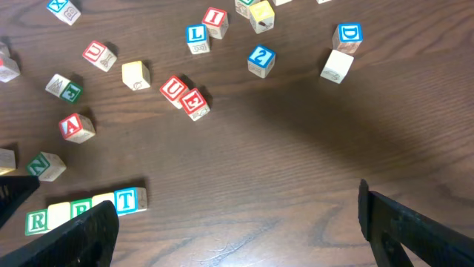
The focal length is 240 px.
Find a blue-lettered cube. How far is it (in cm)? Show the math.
Pixel: (196, 30)
Opposite edges: (186, 41), (208, 37)
Size in the image = sqrt((208 - 186)^2 + (41 - 37)^2) = 22 px
True size: about 3.3 cm
Distance = focal length * true size / size in the image = 240 * 3.3 / 22 = 36.0 cm
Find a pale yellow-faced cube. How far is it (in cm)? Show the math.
Pixel: (135, 73)
Opposite edges: (133, 62), (138, 89)
Size in the image = sqrt((138 - 133)^2 + (89 - 62)^2) = 27 px
True size: about 4.0 cm
Distance = focal length * true size / size in the image = 240 * 4.0 / 27 = 35.6 cm
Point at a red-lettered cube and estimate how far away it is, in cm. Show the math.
Pixel: (193, 102)
Opposite edges: (186, 92), (202, 116)
Size in the image = sqrt((202 - 186)^2 + (116 - 92)^2) = 29 px
True size: about 4.0 cm
Distance = focal length * true size / size in the image = 240 * 4.0 / 29 = 33.1 cm
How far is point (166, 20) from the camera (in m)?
0.408
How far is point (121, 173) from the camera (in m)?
0.345
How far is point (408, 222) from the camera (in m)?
0.071
